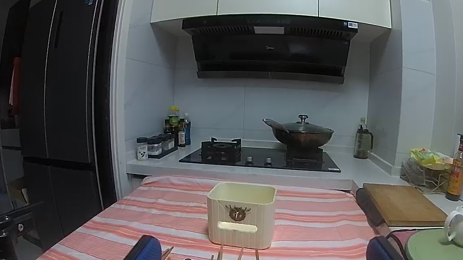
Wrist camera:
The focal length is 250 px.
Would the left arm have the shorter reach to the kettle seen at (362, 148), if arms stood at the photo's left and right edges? no
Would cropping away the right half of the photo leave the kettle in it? no
